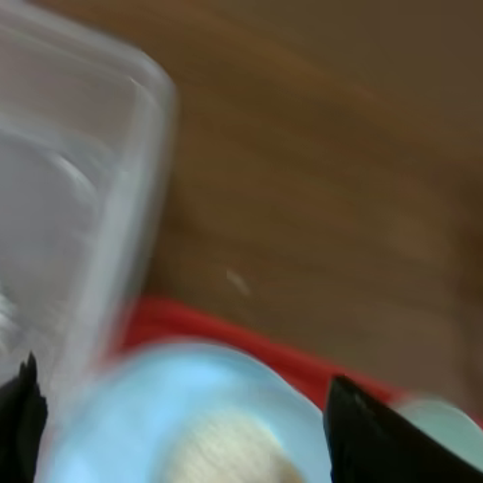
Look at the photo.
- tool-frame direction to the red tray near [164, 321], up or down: down
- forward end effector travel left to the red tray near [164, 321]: 15.7 cm
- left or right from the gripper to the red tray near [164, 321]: left
